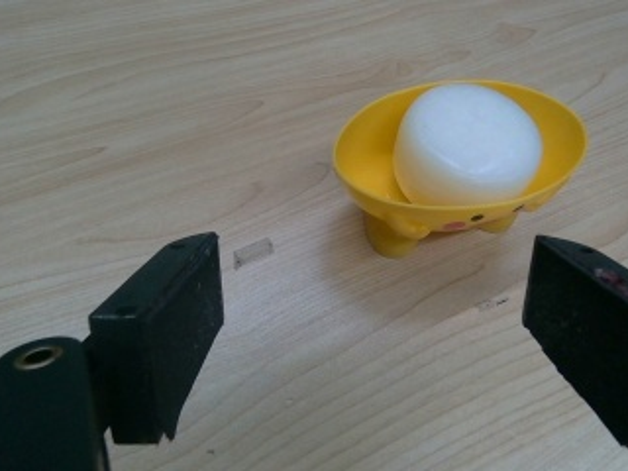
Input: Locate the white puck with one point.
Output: (466, 144)
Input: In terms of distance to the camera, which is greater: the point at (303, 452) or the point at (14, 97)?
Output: The point at (14, 97).
